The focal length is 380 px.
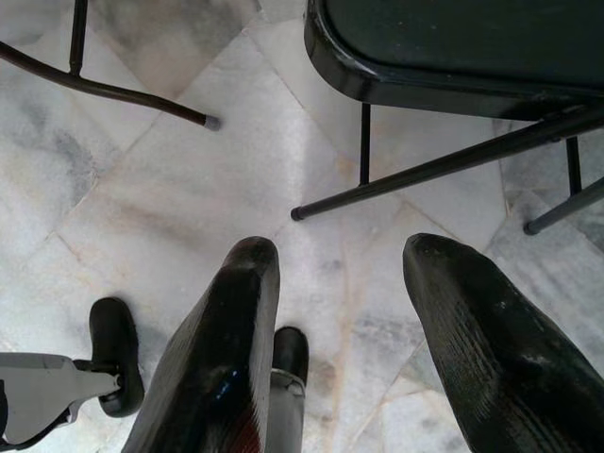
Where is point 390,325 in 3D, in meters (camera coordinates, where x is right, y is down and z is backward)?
(0.153, 0.174, -0.660)

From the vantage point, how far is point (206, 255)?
0.68m

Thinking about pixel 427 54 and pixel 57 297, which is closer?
pixel 427 54

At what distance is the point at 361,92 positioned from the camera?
302 millimetres

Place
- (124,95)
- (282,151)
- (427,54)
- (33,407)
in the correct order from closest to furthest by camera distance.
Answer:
(427,54), (33,407), (124,95), (282,151)

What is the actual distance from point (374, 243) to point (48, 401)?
1.678ft

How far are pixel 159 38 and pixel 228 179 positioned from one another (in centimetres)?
33.5

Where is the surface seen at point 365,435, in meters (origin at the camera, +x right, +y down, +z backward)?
(0.106, 0.350, -0.631)

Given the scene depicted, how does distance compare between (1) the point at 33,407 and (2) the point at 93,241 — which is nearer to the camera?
(1) the point at 33,407

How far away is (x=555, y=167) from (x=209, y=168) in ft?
2.12

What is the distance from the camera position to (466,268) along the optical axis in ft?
0.25

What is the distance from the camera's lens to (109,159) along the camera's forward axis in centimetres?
71.4

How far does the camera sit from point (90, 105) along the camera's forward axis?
2.415 ft

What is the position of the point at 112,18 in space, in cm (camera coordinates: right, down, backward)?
(-38.7, -42.2, -77.5)

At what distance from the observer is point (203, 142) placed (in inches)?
28.29

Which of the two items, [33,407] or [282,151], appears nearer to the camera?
[33,407]

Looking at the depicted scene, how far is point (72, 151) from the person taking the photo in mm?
719

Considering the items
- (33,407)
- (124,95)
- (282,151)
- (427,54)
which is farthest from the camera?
(282,151)

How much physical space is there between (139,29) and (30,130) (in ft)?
0.95

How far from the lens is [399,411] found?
637mm

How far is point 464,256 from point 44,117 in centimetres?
86.8

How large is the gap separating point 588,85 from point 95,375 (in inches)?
24.61

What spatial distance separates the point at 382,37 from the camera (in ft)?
0.94
